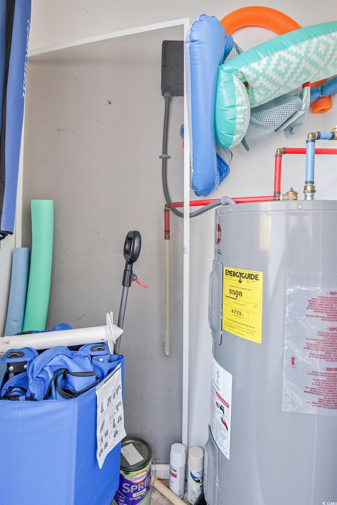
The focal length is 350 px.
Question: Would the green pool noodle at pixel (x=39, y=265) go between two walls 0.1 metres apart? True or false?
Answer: True

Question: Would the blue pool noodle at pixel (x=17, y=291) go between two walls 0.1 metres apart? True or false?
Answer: True

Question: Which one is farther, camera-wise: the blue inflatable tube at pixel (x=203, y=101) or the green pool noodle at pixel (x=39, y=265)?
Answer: The green pool noodle

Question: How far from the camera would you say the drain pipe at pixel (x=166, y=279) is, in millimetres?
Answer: 1244 millimetres

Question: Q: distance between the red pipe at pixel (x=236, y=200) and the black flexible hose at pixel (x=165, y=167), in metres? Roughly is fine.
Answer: 0.28 metres

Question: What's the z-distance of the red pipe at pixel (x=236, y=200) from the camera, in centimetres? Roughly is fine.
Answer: 126 centimetres

